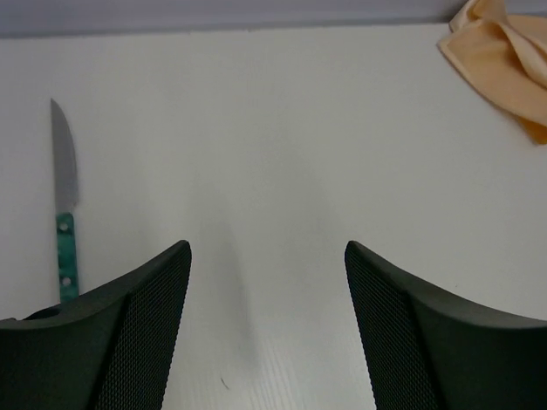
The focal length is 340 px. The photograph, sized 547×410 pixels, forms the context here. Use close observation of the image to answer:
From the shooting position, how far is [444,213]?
36.1 centimetres

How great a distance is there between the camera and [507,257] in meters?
0.354

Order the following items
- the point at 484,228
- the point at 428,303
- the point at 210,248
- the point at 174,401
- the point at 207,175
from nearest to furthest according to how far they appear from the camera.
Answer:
1. the point at 428,303
2. the point at 174,401
3. the point at 210,248
4. the point at 207,175
5. the point at 484,228

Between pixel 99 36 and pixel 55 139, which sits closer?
pixel 55 139

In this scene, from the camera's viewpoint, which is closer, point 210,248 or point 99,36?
point 210,248

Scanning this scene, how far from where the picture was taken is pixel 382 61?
1.413 ft

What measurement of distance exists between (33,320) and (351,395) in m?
0.275

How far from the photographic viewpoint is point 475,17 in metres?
0.479

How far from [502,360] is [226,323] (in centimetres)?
25.3

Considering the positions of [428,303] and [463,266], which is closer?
[428,303]

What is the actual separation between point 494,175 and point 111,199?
0.411 metres

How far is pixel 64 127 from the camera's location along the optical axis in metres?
0.320

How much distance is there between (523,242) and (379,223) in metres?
0.168

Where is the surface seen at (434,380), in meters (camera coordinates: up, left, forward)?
(-0.037, -0.034, 0.072)

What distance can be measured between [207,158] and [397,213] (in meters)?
0.200

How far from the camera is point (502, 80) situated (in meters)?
0.452

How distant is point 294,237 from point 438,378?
0.823ft

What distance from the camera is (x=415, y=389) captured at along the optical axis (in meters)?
0.082

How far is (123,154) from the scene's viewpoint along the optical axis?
1.053 ft

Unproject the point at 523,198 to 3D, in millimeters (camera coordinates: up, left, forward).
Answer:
(8, -288, 389)

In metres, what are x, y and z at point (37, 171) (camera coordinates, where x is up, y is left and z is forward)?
(0.030, 0.209, 0.301)

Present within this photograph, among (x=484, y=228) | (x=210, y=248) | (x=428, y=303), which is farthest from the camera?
(x=484, y=228)

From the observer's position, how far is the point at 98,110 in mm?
334
